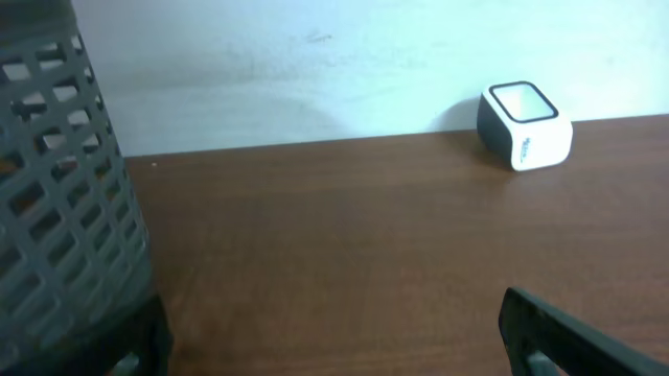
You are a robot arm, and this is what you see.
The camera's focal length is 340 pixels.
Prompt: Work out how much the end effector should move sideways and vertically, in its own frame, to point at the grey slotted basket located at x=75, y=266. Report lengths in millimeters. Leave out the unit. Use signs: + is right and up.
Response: [-200, -95]

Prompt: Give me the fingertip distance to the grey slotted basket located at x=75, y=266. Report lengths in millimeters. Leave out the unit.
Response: 259

